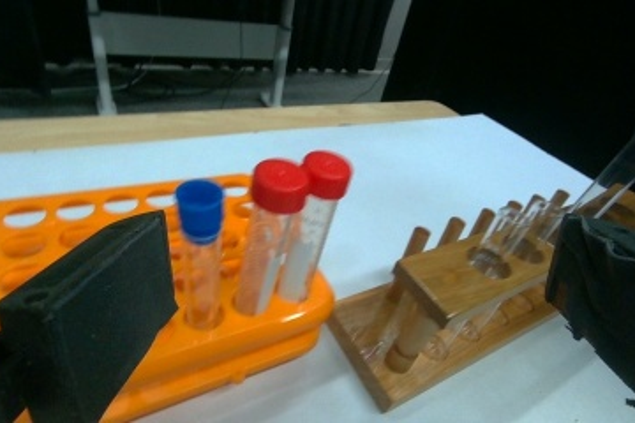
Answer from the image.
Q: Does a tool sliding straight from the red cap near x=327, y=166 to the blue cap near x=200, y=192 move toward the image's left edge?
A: Yes.
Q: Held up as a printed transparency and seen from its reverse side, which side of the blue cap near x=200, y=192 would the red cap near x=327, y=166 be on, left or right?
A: Left.
